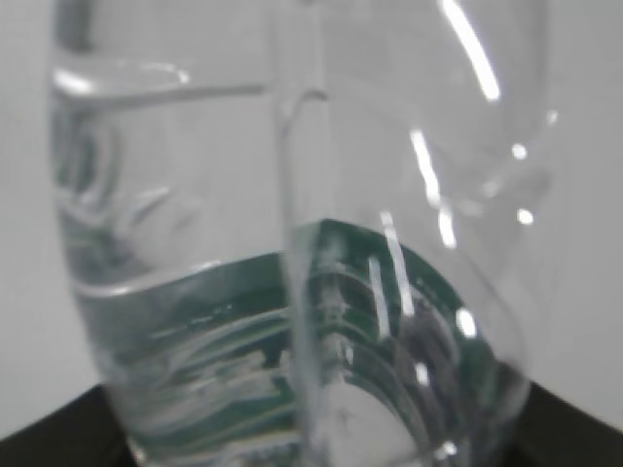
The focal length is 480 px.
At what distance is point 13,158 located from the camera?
278 millimetres

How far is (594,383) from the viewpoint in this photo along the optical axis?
30.3 cm

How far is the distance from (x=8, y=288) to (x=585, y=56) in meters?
0.377

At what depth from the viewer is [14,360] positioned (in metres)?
0.273

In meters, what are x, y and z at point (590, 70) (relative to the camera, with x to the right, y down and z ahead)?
(0.178, -0.094, 0.310)

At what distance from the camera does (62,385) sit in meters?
0.319

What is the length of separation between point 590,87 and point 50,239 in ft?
1.189

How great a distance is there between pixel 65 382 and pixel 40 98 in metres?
0.187

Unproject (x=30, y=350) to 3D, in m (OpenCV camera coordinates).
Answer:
(-0.169, 0.080, 0.287)

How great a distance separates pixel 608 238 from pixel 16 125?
36.4 centimetres

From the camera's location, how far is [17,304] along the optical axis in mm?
277

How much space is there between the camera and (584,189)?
0.309m

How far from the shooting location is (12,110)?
0.279m

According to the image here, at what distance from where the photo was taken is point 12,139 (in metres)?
0.278
